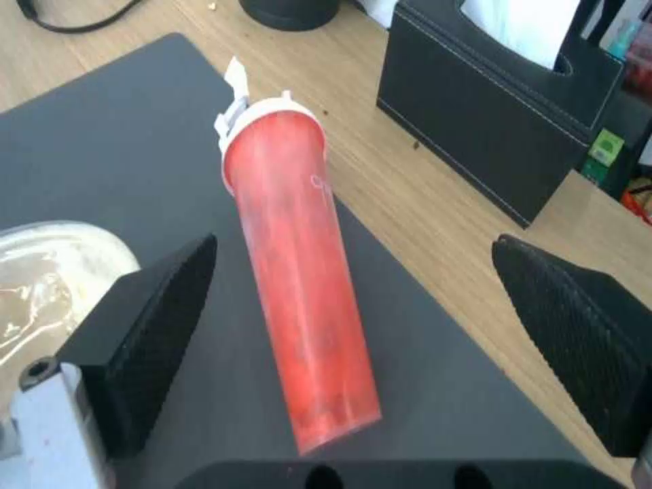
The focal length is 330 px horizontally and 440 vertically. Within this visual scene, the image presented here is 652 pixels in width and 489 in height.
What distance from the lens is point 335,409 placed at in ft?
0.621

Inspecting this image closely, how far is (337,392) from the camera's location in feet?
0.630

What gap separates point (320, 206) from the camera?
0.757 ft

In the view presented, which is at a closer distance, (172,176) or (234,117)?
(234,117)

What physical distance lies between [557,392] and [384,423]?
0.481ft

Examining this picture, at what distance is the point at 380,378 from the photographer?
0.254m

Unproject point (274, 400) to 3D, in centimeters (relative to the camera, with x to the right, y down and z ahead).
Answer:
(-4.0, 8.6, 23.9)

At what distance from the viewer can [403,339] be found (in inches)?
10.60

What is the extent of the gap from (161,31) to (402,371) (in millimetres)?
419

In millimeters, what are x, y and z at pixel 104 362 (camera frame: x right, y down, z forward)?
(-47, 19, 69)

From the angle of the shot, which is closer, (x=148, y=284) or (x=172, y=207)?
(x=148, y=284)

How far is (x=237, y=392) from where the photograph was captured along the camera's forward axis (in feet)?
0.784

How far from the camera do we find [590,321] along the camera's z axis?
0.081m

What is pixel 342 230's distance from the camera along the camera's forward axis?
30.9 centimetres

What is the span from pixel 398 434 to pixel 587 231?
27.2 cm

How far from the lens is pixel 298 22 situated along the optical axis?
0.442m

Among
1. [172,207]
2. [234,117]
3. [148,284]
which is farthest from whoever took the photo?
[172,207]

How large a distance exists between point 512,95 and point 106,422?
32.4cm

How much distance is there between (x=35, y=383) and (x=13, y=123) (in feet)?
1.263

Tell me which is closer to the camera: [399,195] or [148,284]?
[148,284]

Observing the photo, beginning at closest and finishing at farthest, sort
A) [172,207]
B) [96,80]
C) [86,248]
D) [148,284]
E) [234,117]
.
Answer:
[148,284] → [86,248] → [234,117] → [172,207] → [96,80]

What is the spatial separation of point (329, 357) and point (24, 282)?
0.185 metres

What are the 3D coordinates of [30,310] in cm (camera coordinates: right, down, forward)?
(-18.0, 3.0, 19.5)
